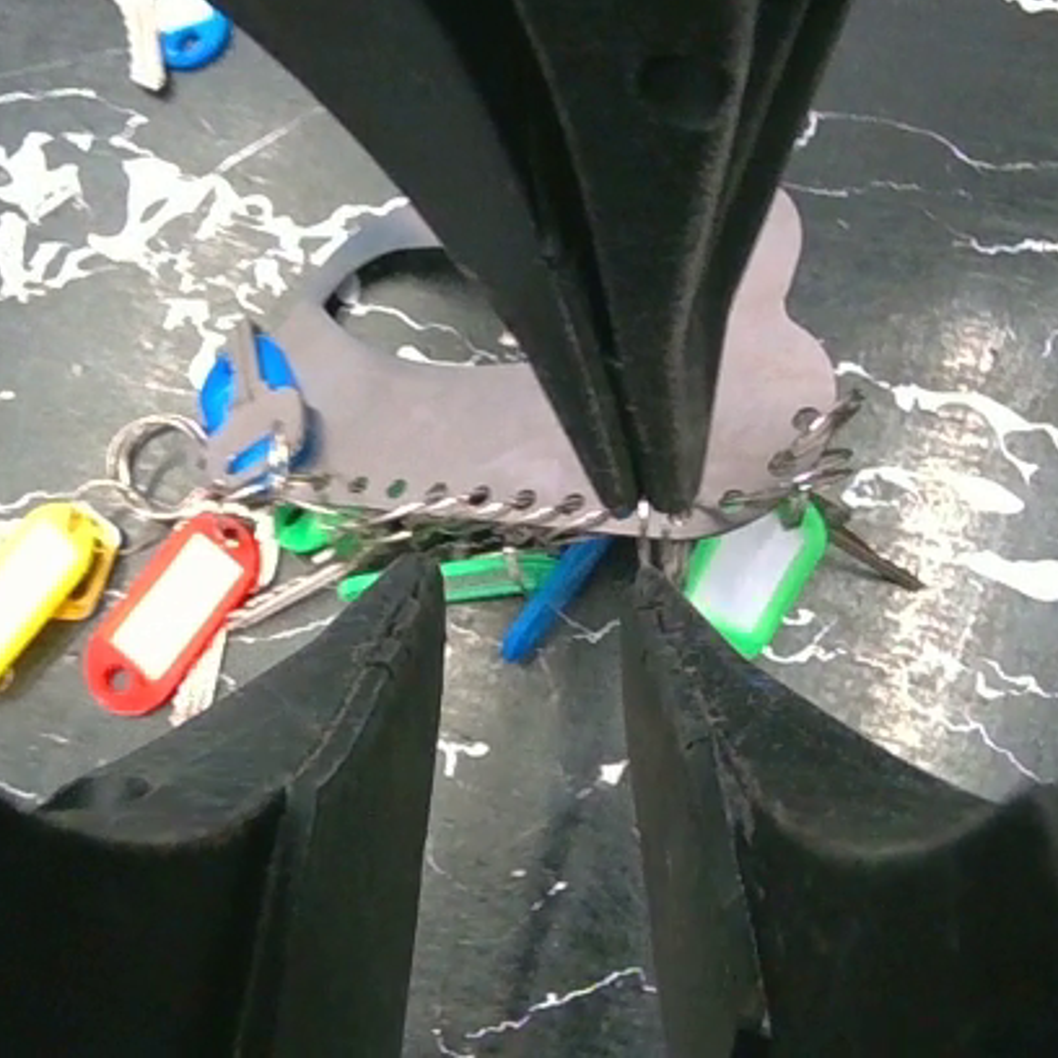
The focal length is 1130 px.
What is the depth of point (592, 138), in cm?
10.0
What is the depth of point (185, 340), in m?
0.26
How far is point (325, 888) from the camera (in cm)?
7.1
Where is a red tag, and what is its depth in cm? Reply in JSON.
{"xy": [156, 631], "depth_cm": 24.5}
